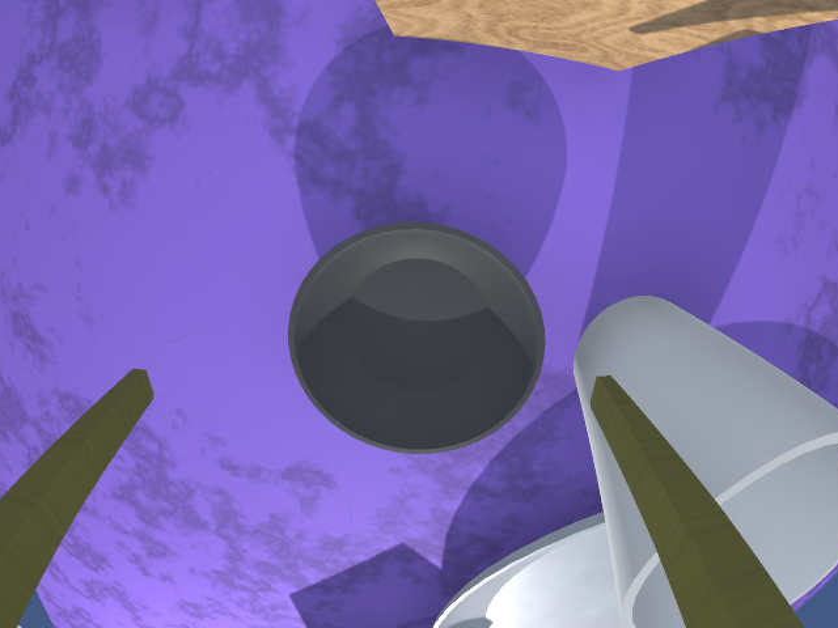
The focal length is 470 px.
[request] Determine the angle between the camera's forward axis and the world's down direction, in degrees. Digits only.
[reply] 22
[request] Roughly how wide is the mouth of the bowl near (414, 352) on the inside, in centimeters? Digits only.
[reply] 8.5
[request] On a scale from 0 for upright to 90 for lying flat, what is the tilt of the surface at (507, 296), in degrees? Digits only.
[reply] 42
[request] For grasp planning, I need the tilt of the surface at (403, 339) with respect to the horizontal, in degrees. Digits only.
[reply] 0
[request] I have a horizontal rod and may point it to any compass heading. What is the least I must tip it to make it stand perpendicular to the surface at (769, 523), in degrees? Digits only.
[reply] 6
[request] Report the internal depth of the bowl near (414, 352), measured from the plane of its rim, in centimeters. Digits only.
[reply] 2.0
